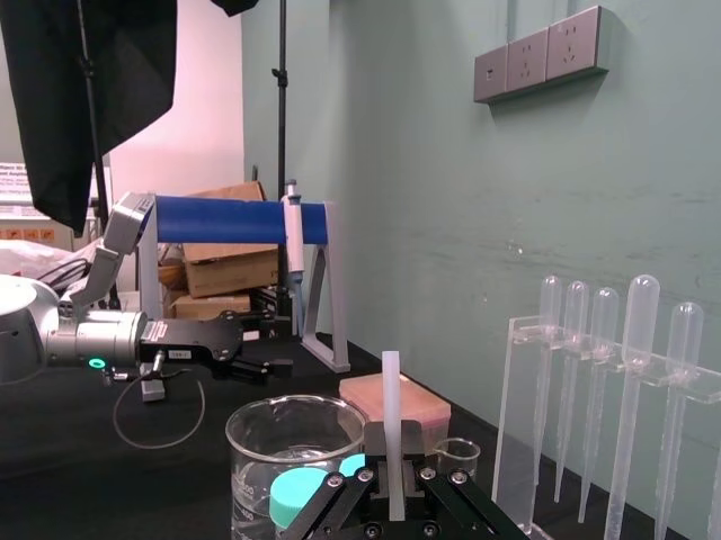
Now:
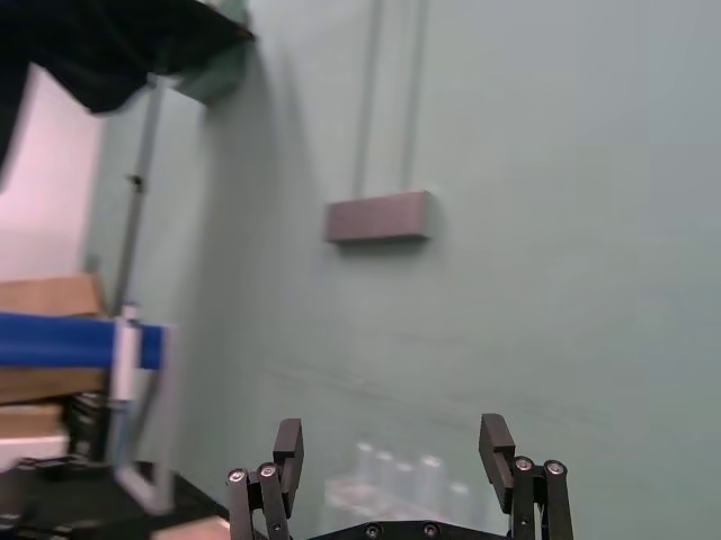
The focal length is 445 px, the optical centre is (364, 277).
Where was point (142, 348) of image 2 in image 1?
[306, 225]
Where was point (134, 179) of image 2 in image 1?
[277, 73]
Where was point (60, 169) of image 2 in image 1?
[214, 87]
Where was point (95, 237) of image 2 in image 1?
[253, 148]
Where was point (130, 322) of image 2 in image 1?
[294, 199]
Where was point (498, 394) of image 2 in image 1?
[703, 247]
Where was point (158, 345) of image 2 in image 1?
[319, 221]
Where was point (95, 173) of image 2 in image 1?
[243, 86]
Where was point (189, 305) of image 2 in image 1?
[343, 196]
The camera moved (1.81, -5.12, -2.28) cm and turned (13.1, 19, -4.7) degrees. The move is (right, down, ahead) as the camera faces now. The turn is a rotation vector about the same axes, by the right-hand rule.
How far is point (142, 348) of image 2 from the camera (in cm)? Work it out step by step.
Match in image 1: (306, 225)
Lens distortion: small
With the camera's turn undone = (306, 225) rotated by (-13.1, -19, 4.7) degrees = (143, 316)
Parallax in y = 316 − 348 = -32 px
Pixels from centre = 316 − 277 = 39 px
Depth = (focal length × move down − pixels from centre × move ahead) ÷ parallax = (445 × (-5.12) − 39 × (-2.28)) ÷ (-32) = (-2278.4 − (-88.92)) ÷ (-32) = -2189.48 ÷ (-32) = 68.4 cm
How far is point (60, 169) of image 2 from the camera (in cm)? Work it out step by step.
Match in image 1: (214, 87)
Lens distortion: small
With the camera's turn undone = (214, 87) rotated by (-13.1, -19, 4.7) degrees = (57, 158)
Parallax in y = 158 − 169 = -11 px
Pixels from centre = 158 − 277 = -119 px
Depth = (focal length × move down − pixels from centre × move ahead) ÷ parallax = (445 × (-5.12) − (-119) × (-2.28)) ÷ (-11) = (-2278.4 − 271.32) ÷ (-11) = -2549.72 ÷ (-11) = 231.8 cm
